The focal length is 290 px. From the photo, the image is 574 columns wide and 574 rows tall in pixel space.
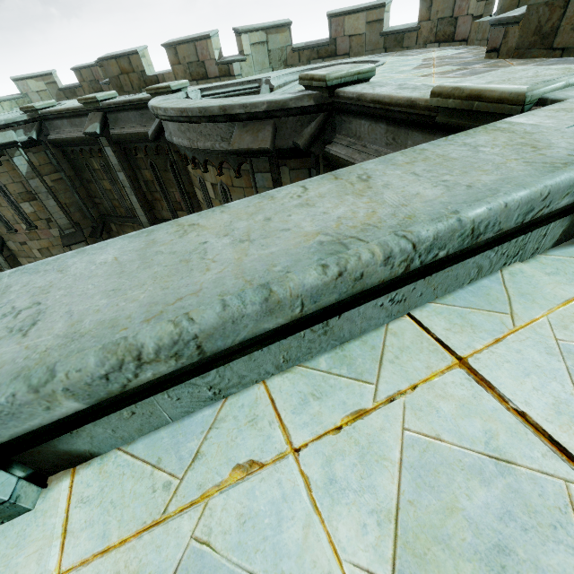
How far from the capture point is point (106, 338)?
34.0 inches

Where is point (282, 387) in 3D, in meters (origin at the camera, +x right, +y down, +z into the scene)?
(-0.02, 0.45, 1.30)

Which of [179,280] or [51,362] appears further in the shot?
[179,280]

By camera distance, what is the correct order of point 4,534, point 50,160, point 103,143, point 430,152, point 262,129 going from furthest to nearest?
point 50,160
point 103,143
point 262,129
point 430,152
point 4,534

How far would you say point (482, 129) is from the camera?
185 centimetres

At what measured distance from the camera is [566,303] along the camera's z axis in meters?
1.41

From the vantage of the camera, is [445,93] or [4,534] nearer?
[4,534]

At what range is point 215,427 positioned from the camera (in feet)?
3.93

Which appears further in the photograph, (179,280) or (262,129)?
(262,129)

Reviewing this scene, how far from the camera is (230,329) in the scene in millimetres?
929

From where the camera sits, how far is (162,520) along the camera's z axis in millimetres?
976

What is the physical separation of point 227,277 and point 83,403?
57 cm

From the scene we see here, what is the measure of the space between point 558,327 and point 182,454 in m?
1.73

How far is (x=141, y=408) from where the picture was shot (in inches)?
44.1

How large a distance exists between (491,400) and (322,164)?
533 cm

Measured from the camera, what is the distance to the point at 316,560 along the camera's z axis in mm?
841

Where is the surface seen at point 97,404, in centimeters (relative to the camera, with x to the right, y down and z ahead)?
(-64, 40, 97)

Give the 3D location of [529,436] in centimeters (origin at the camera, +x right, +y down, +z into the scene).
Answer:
(87, 53, 103)

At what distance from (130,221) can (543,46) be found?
48.0ft

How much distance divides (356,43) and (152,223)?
439 inches

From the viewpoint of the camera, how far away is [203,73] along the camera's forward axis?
11578mm

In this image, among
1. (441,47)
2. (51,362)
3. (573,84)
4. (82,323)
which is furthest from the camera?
(441,47)

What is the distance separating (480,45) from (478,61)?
3.48 m
